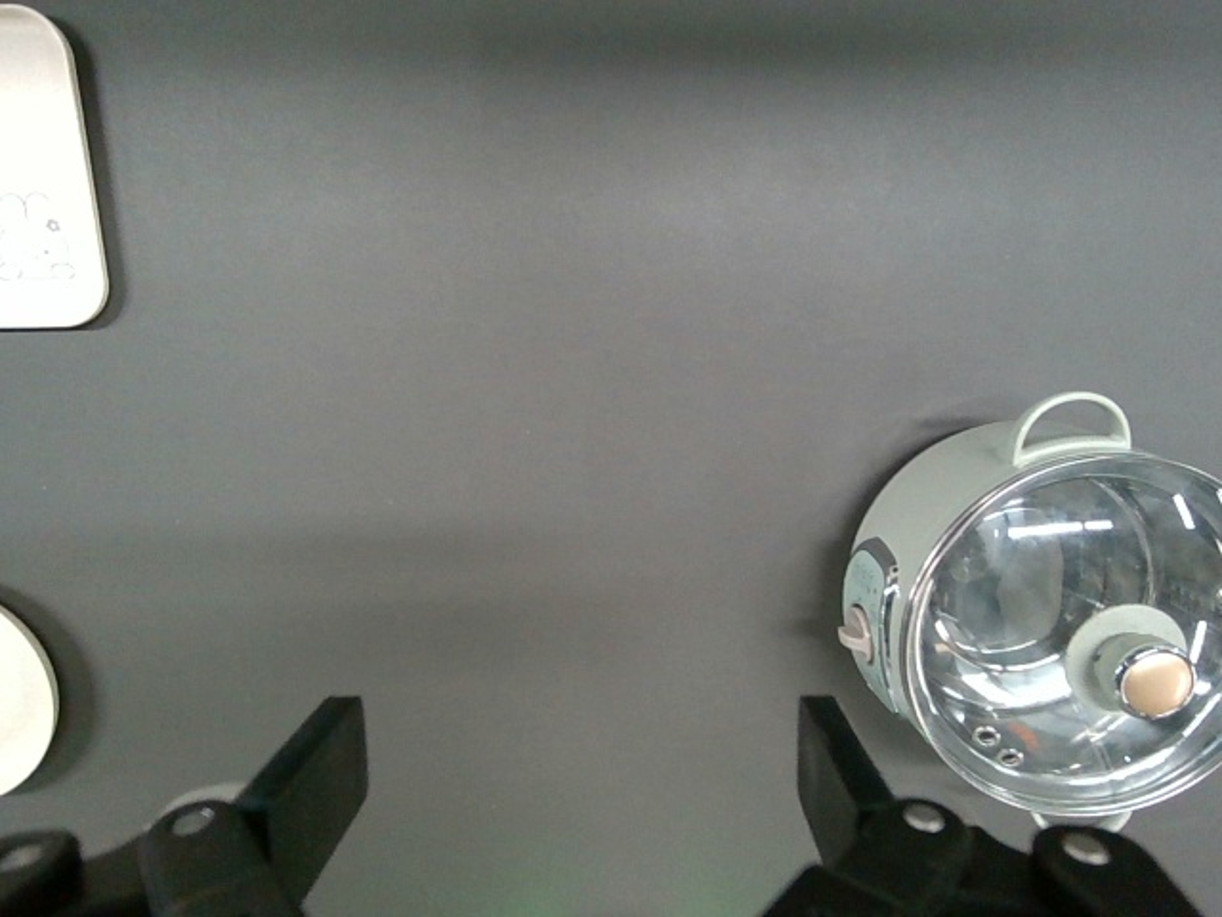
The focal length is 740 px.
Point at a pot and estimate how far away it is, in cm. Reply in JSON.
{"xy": [1041, 610], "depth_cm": 53.8}
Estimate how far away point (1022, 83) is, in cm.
51.8
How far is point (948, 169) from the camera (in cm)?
53.0
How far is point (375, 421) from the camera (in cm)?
57.2
